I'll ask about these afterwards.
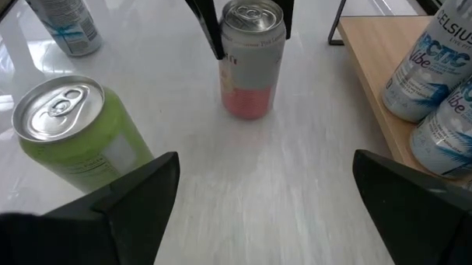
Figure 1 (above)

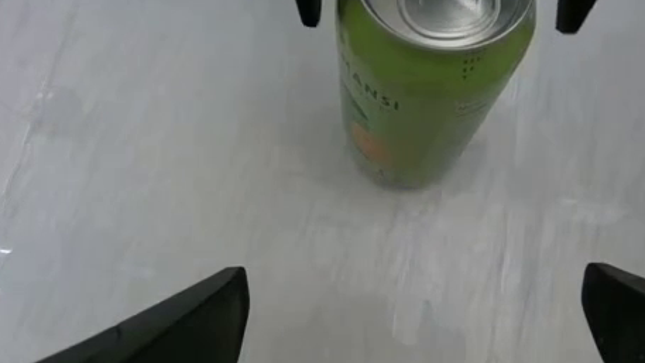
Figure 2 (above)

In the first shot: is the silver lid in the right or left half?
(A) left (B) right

(A) left

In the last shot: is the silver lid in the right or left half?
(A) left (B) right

(B) right

